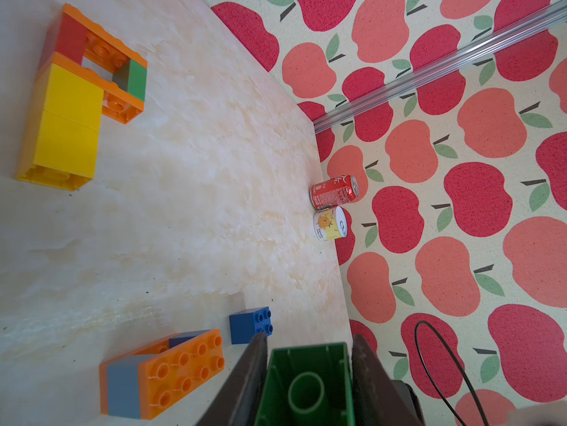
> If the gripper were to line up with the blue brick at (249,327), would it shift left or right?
left
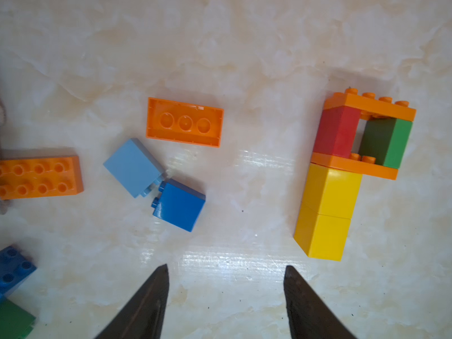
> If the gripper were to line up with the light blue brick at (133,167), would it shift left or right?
left
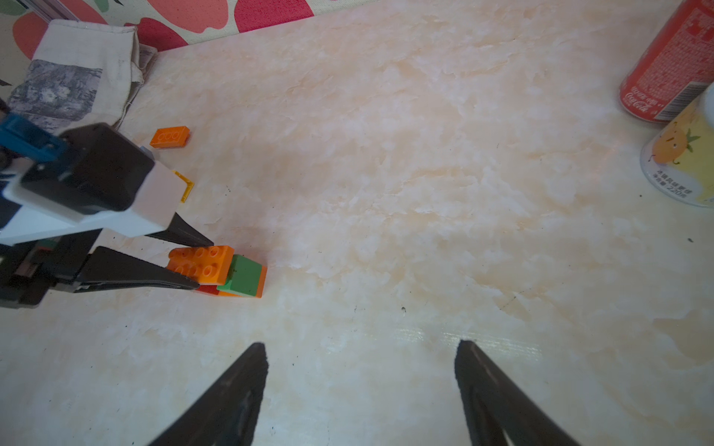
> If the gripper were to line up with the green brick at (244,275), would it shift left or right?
left
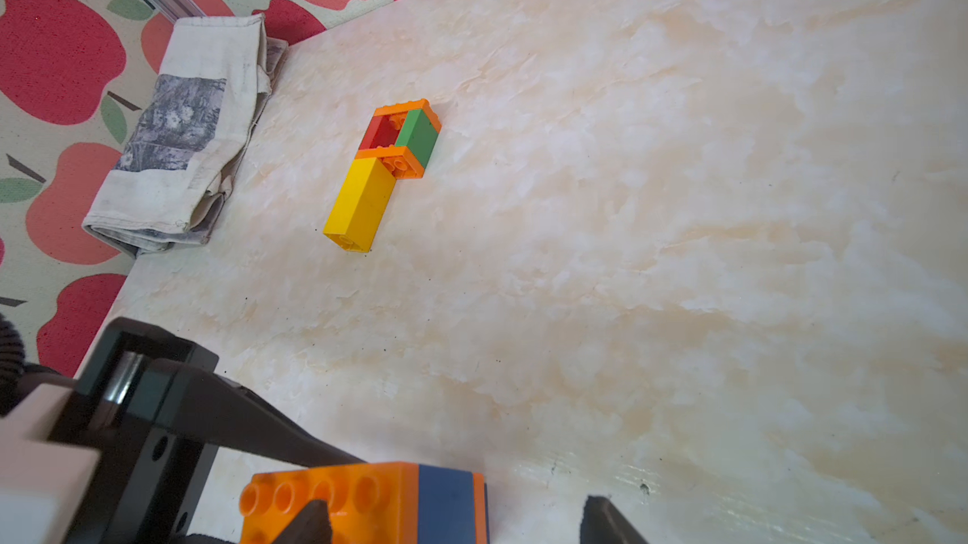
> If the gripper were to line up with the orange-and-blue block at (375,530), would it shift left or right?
left
